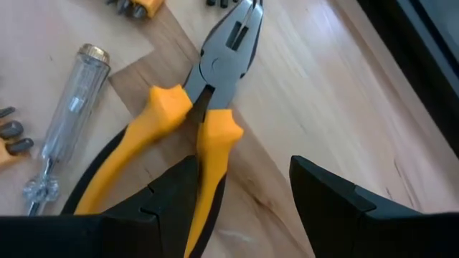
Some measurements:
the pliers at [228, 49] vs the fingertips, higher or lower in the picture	higher
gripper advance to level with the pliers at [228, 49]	19 millimetres
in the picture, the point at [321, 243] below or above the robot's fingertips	below
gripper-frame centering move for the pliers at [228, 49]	left 10 millimetres; up 51 millimetres
